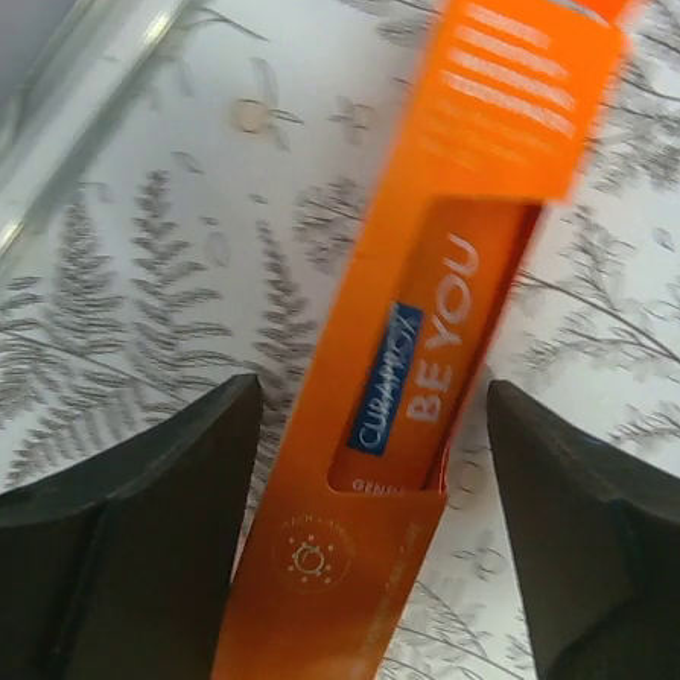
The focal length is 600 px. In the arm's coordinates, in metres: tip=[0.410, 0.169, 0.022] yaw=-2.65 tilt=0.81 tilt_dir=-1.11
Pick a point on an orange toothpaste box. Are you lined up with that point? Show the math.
Orange toothpaste box: at (420, 361)
Going straight down, the gripper lands at: (372, 392)
Offset right in the image ≈ 0.009 m
Offset up in the image ≈ 0.011 m
Image right, in the arm's axes = (cos(yaw), sin(yaw)) = (cos(-2.65), sin(-2.65)) = (-0.882, -0.472)
Image up, in the arm's axes = (-sin(yaw), cos(yaw)) = (0.472, -0.882)
Move = offset right * image right + offset up * image up = 0.009 * (-0.882, -0.472) + 0.011 * (0.472, -0.882) = (-0.003, -0.014) m
Target = tip + move = (0.410, 0.169) + (-0.003, -0.014) = (0.407, 0.155) m
Length of the move = sqrt((-0.003)^2 + (-0.014)^2) = 0.014 m
Lined up (within 0.02 m)? 0.014 < 0.02, so yes
